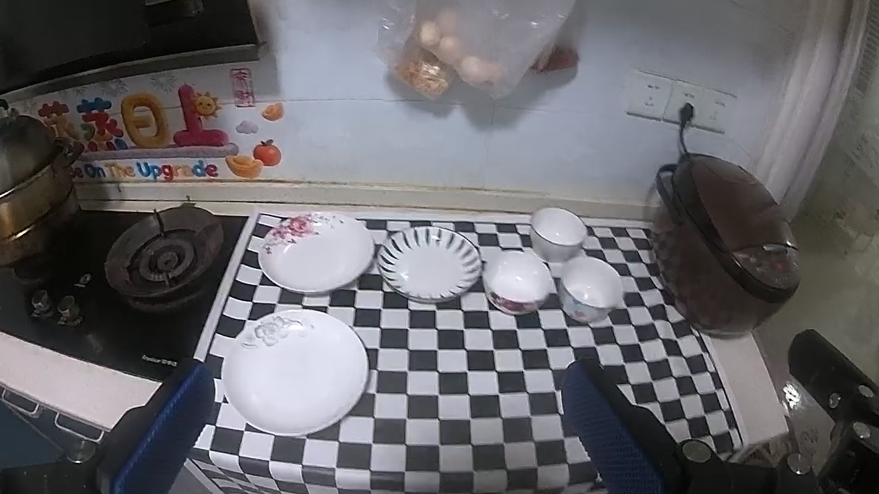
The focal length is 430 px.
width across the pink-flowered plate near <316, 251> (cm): 20.9
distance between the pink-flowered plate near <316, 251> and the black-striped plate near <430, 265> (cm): 20.8
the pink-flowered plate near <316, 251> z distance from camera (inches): 30.2
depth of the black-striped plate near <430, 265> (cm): 73.8
